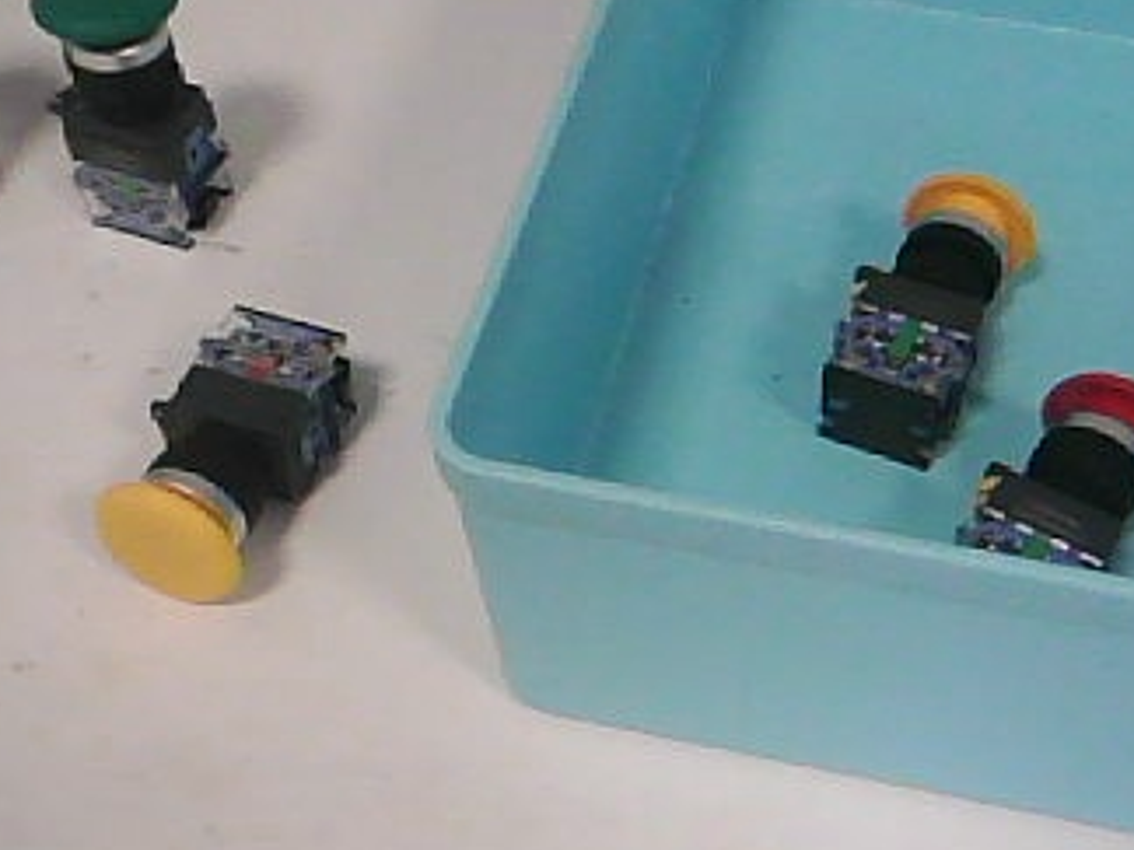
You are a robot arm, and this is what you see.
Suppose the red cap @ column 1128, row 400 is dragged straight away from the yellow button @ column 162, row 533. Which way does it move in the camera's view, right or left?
right

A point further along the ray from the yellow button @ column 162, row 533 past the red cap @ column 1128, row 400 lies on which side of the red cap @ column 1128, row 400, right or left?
right

